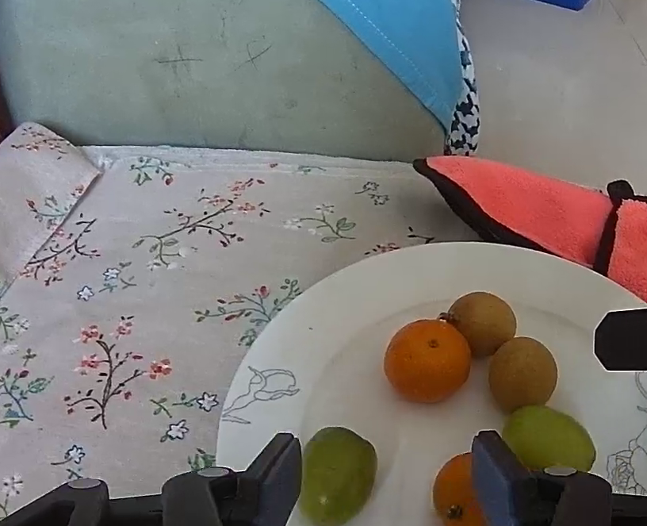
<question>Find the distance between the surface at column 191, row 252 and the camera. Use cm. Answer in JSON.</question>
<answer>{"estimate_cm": 31.6}</answer>
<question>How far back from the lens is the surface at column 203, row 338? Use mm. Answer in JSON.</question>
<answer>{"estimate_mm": 271}</answer>
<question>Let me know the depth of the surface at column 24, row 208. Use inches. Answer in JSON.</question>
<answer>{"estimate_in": 13.0}</answer>
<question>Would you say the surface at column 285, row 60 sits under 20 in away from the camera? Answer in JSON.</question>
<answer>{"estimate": true}</answer>
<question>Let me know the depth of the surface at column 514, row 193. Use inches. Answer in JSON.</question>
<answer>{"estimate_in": 11.9}</answer>
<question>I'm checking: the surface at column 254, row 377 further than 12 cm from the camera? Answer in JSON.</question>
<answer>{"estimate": true}</answer>
